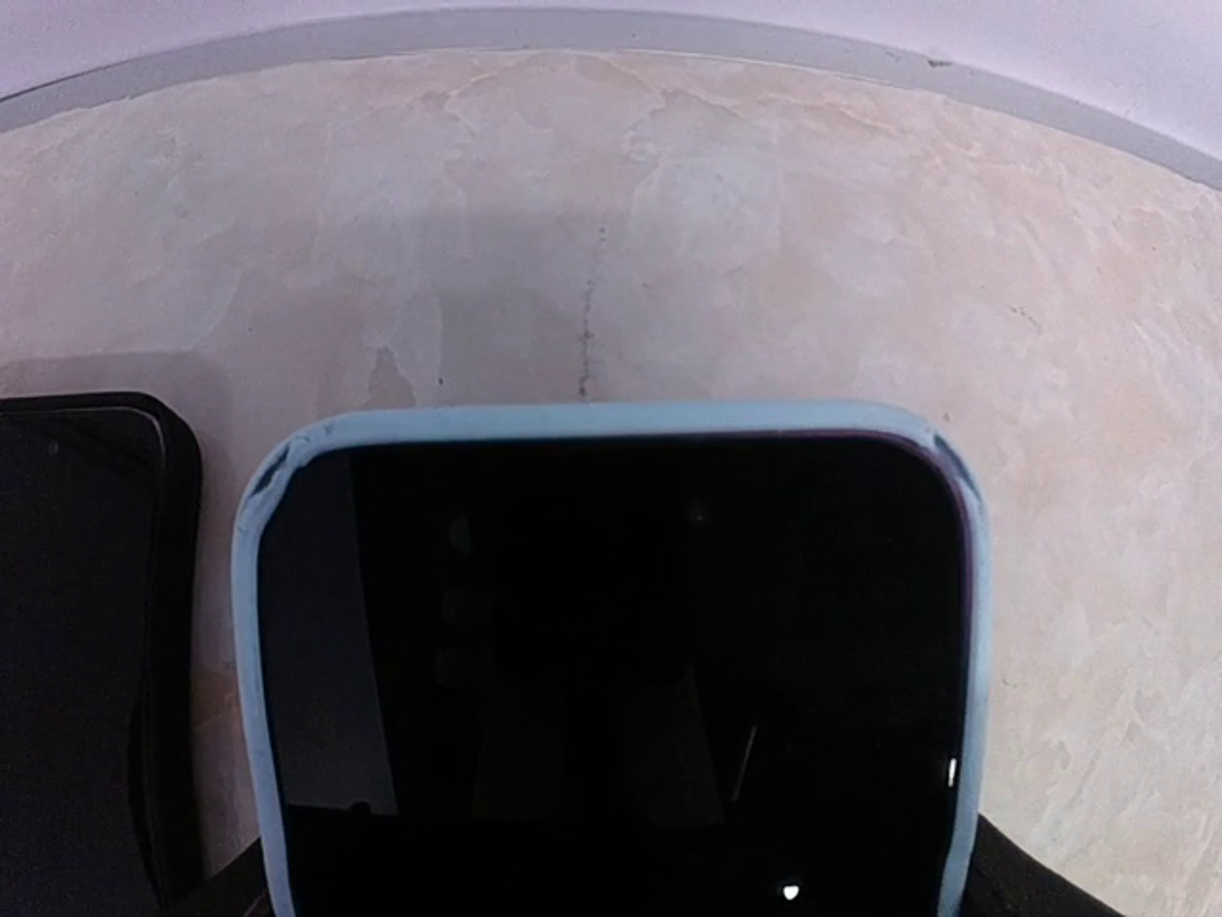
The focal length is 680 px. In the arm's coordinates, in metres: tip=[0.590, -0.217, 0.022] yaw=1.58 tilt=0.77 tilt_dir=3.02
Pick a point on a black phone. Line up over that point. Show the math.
Black phone: pixel (100, 469)
Where the gripper would land: (621, 793)
Offset right in the picture ≈ -0.092 m
Offset up in the picture ≈ 0.049 m
Picture right, in the arm's axes = (cos(yaw), sin(yaw)) = (cos(1.58), sin(1.58)) = (-0.009, 1.000)
Picture up, in the arm's axes = (-sin(yaw), cos(yaw)) = (-1.000, -0.009)
Move = offset right · picture right + offset up · picture up = -0.092 · (-0.009, 1.000) + 0.049 · (-1.000, -0.009) = (-0.048, -0.092) m
New position = tip + move = (0.590, -0.217) + (-0.048, -0.092) = (0.542, -0.309) m
Length of the move = √((-0.048)² + (-0.092)²) = 0.104 m
Already lined up (within 0.02 m)? 0.104 ≥ 0.02, so no
